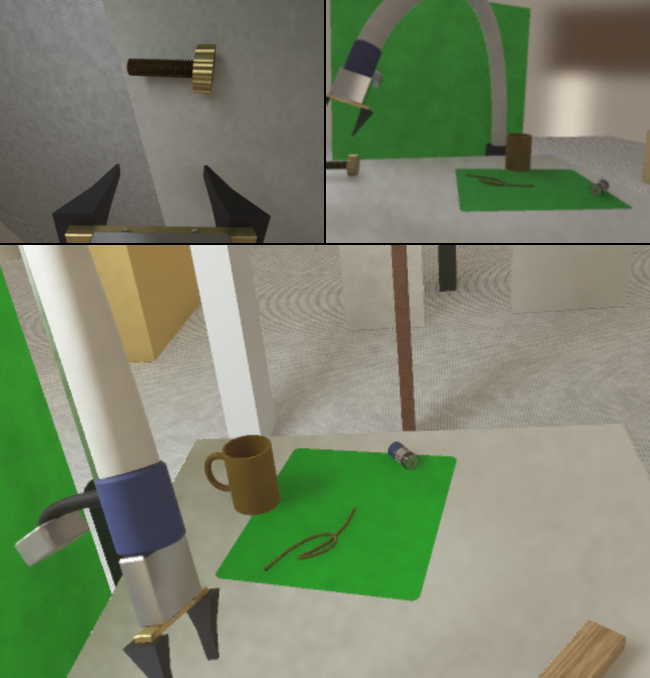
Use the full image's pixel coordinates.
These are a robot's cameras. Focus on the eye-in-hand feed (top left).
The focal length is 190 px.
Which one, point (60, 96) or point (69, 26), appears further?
point (60, 96)

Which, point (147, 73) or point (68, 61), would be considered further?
point (68, 61)

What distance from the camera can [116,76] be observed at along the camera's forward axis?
105.5cm

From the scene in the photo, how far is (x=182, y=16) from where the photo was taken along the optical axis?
0.625ft

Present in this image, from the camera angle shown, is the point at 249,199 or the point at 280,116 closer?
the point at 280,116

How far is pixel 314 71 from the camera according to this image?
18.2cm

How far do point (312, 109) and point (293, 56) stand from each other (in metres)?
0.07

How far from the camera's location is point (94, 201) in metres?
0.11

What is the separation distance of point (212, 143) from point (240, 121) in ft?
0.17

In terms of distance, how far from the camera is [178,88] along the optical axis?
0.24m

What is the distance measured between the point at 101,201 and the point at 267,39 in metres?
0.20

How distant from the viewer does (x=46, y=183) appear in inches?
82.91

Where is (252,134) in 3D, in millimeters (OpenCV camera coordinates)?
(117, 17, 239)

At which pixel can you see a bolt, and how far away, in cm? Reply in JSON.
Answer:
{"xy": [180, 68], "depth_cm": 18.7}

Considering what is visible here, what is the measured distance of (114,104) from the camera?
117.3 centimetres

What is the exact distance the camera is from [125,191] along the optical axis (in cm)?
169.7

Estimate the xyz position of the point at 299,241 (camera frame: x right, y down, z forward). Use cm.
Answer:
(24.0, 20.9, 32.4)

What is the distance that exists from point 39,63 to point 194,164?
1.28m
